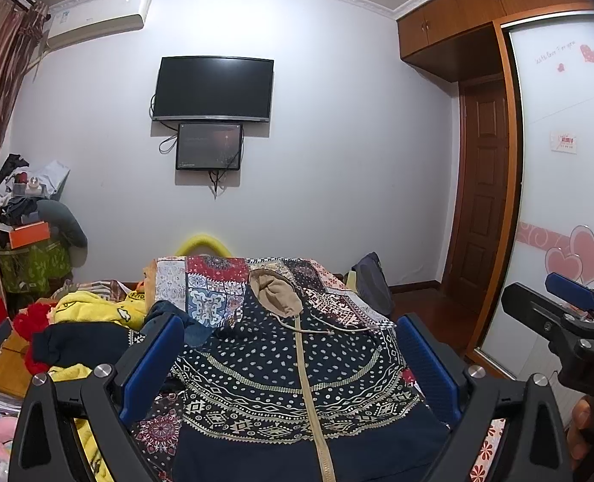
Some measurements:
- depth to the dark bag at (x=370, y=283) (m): 1.73
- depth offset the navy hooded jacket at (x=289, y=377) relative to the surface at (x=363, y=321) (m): -0.31
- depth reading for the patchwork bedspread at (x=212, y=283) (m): 0.81
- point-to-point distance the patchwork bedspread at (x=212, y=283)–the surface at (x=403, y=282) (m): 1.81
